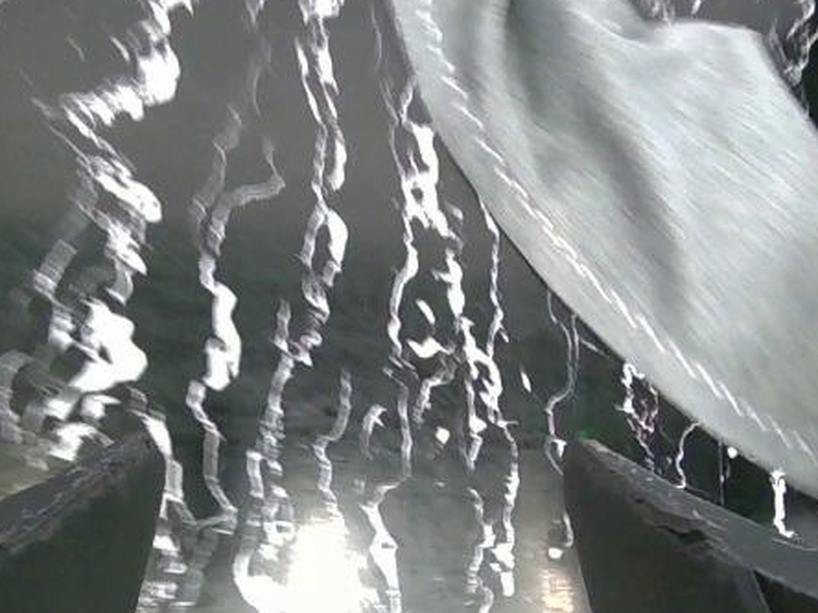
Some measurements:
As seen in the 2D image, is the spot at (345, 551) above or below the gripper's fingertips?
below

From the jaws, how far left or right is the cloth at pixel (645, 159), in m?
0.163 to the right

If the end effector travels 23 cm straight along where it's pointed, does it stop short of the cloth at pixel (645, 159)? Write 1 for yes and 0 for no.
1

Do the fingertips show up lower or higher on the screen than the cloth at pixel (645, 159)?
lower

